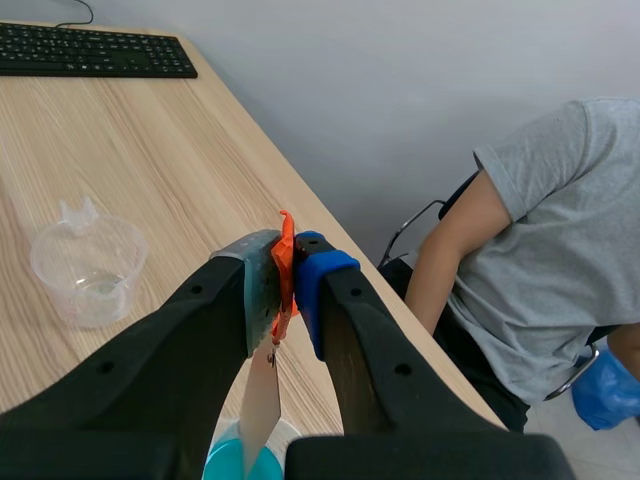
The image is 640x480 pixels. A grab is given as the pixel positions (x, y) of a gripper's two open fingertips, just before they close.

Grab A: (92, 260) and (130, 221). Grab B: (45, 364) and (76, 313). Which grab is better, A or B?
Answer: A

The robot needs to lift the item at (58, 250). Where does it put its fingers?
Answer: [[21, 271], [68, 266]]

